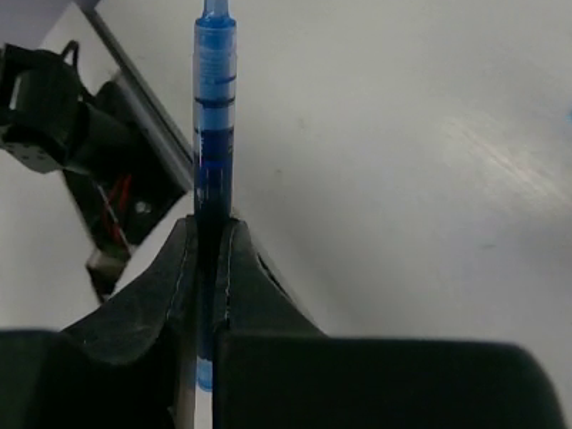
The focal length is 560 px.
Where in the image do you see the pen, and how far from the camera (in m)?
(216, 97), 0.122 m

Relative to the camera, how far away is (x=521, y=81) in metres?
0.33

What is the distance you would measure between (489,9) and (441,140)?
0.09 meters

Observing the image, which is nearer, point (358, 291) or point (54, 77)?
point (358, 291)

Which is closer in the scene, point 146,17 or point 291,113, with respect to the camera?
point 291,113

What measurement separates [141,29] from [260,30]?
0.18 m

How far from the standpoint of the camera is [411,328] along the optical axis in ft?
1.08

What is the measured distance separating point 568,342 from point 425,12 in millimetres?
224

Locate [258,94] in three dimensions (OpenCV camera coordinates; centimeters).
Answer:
(-2.3, -9.8, 45.2)

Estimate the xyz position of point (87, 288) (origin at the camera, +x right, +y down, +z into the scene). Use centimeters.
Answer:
(-18.4, 6.9, 51.2)

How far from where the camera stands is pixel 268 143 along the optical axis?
1.420 feet

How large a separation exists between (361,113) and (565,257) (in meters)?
0.16

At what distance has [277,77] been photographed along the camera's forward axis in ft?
1.47

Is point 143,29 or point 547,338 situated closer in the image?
point 547,338

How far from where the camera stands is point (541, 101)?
32.1 cm

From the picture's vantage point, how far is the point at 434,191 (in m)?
0.34

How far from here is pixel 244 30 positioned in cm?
48.5

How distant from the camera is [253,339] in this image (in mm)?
35
